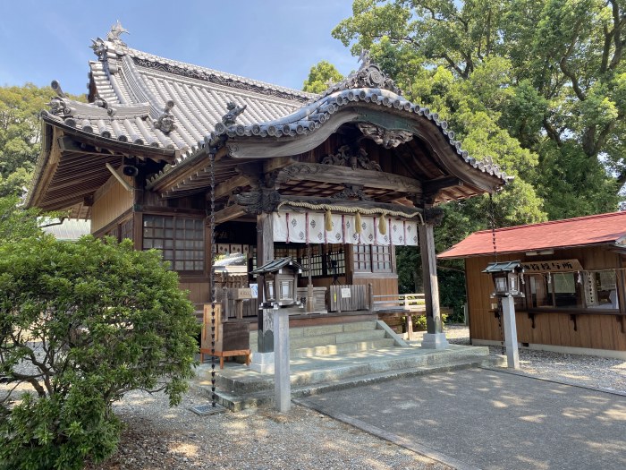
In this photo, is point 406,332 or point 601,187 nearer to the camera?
point 406,332

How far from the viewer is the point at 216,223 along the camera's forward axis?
37.9 ft

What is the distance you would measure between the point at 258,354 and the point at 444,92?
16398 millimetres

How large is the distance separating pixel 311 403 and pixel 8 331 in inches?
169

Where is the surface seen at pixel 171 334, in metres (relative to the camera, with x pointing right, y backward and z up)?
(-1.56, -4.74, -1.09)

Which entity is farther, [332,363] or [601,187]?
[601,187]

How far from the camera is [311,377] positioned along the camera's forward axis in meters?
7.59

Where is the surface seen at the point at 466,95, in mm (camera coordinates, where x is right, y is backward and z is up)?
(6999, -19609, 6366)

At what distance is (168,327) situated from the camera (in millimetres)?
4680

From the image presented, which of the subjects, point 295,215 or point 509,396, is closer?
point 509,396

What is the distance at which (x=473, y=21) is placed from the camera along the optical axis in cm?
2402

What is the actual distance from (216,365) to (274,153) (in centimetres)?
439

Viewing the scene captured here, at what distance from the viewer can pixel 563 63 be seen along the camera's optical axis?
856 inches

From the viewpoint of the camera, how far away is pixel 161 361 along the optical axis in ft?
15.4

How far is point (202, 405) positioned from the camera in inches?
261

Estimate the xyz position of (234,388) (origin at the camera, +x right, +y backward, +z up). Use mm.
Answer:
(-1278, -7016, -2511)

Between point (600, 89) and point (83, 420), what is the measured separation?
77.6 ft

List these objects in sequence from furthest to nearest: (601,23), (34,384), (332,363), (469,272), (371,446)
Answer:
(601,23), (469,272), (332,363), (371,446), (34,384)

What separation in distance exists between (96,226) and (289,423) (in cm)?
1201

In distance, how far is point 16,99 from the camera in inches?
1630

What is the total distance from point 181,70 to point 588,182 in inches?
750

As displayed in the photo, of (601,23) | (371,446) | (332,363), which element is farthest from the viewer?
(601,23)

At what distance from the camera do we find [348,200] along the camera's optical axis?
9.77 m
